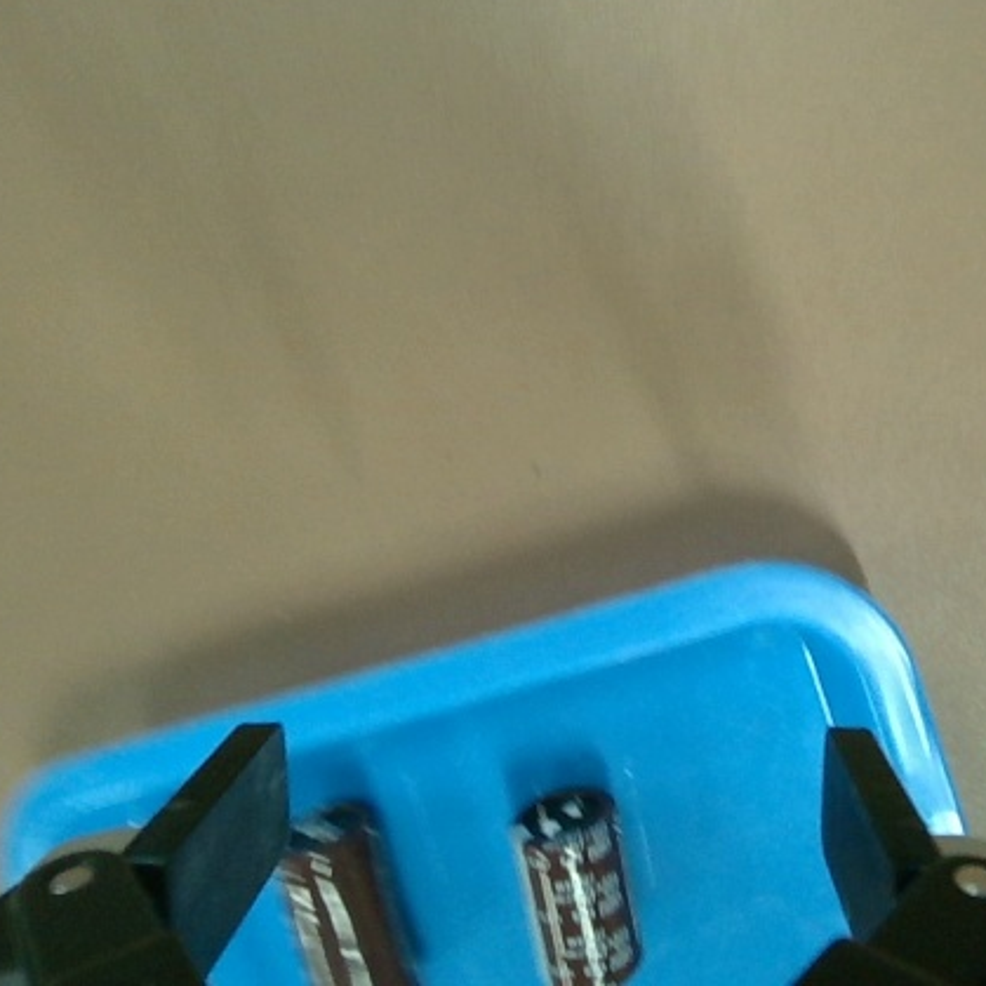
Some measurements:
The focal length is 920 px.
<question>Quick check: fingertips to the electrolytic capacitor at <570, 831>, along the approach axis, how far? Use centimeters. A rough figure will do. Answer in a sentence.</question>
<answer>The forward distance from the fingertips along the tool axis to the electrolytic capacitor at <570, 831> is 7 centimeters.</answer>
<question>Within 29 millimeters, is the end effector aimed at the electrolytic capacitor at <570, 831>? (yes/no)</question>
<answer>No</answer>
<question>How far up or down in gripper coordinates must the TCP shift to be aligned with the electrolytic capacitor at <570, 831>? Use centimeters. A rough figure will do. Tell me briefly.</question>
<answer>Shift 5 centimeters down.</answer>
